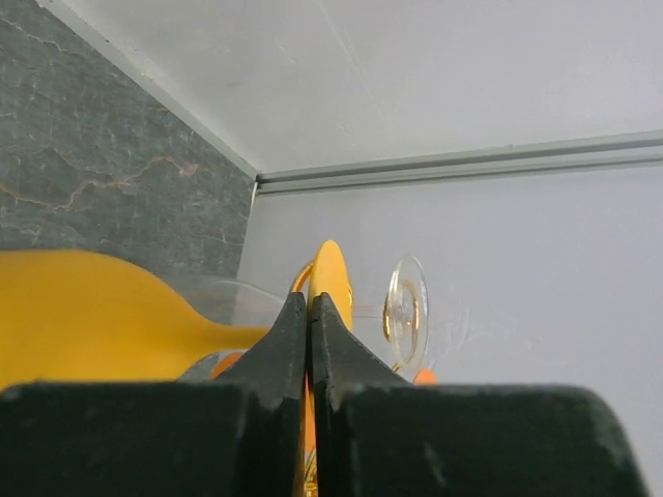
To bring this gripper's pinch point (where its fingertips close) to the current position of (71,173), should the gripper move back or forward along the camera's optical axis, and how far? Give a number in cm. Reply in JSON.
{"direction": "forward", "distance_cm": 28.6}

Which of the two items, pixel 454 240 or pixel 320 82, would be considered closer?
pixel 320 82

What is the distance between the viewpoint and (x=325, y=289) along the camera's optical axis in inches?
6.11

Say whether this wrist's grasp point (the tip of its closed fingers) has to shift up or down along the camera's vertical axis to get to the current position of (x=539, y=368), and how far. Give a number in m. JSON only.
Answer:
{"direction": "down", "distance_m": 0.114}

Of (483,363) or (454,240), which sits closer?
(483,363)

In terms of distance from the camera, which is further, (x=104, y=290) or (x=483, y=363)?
(x=483, y=363)

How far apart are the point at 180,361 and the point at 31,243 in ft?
1.047

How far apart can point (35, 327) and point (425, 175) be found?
540mm

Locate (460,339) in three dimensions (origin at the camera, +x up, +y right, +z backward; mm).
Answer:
(-109, 155, -544)

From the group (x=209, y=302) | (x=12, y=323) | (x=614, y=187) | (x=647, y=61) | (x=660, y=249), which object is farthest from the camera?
(x=209, y=302)

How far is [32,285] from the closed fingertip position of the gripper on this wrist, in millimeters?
111

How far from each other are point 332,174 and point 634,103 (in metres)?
0.384

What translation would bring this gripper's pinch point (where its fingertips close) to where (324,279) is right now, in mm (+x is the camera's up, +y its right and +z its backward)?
(6, 5, -9)

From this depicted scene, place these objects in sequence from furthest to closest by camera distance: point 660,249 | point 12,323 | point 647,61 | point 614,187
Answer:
point 614,187, point 660,249, point 647,61, point 12,323

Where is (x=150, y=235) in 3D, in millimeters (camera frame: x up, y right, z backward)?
(15, -215, -523)

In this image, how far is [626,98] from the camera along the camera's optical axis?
18.42 inches

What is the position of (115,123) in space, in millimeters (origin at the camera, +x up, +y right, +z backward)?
(137, -237, -481)

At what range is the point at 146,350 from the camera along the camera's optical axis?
0.167 metres

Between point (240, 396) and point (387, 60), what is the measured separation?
1.592ft

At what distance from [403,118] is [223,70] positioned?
8.75 inches

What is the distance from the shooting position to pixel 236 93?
0.553 m

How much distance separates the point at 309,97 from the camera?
21.27 inches

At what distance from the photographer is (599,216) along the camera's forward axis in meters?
0.524

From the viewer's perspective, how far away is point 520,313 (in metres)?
0.525

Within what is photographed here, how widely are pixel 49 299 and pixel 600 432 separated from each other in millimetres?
184

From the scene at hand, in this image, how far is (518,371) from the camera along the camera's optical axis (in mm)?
505

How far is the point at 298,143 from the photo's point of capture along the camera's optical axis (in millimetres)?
639
